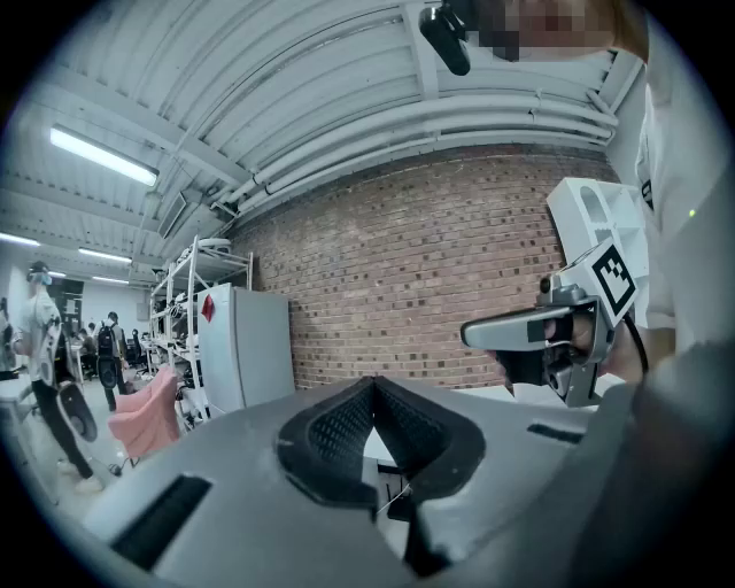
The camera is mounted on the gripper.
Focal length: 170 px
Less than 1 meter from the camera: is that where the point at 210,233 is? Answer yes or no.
No.
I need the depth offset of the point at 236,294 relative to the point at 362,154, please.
-0.3 meters.
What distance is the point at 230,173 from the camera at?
1.3 meters.
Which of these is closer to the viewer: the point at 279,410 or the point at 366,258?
The point at 279,410.
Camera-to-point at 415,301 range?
1.1 meters.
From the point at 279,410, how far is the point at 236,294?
1.2 meters.
